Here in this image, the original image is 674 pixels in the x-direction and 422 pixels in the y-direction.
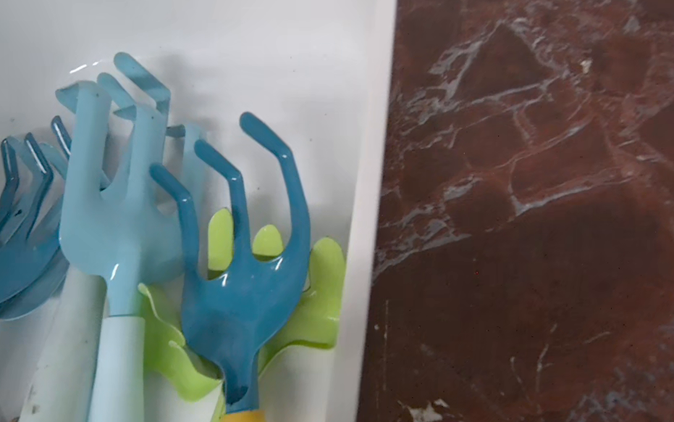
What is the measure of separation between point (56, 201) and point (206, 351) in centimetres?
13.7

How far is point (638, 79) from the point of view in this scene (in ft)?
0.722

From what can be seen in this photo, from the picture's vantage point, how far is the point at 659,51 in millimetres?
222

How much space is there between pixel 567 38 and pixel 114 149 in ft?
0.763

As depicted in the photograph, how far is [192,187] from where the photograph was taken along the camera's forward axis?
0.246 metres

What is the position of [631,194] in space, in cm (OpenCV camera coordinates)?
(12.3, -0.6, 20.3)

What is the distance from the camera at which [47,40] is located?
0.288 metres

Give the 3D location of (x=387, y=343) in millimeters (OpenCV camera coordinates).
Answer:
(21, 52, 209)

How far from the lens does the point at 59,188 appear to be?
28.2 centimetres

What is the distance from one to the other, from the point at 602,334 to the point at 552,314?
1.9 cm

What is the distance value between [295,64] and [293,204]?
0.317 ft

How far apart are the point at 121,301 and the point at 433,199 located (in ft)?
0.471

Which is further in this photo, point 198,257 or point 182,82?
point 182,82

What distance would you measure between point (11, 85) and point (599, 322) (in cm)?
32.6

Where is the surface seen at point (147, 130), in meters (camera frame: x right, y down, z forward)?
(-0.089, -0.035, 0.228)

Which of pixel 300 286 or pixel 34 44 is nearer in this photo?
pixel 300 286

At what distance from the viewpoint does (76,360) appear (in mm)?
203

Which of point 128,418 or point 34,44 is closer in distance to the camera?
point 128,418

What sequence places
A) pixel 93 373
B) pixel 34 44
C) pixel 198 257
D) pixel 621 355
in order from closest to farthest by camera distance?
pixel 621 355 → pixel 93 373 → pixel 198 257 → pixel 34 44

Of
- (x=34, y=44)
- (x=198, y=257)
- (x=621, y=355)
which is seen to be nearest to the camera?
(x=621, y=355)

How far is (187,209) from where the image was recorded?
0.771 ft

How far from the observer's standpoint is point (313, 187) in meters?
0.241

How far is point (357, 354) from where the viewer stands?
5.41 inches
